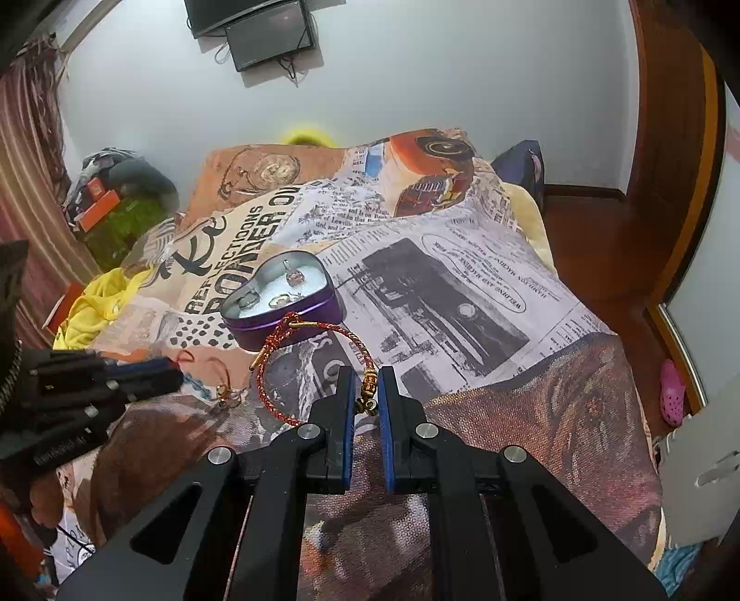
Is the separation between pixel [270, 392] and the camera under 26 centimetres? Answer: Yes
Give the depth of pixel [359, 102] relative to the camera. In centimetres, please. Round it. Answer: 115 centimetres
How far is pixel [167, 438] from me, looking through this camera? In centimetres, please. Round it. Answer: 17 centimetres
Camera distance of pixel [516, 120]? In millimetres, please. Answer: 1124 millimetres
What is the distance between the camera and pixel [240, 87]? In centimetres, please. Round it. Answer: 105 centimetres
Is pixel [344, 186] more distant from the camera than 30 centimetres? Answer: Yes
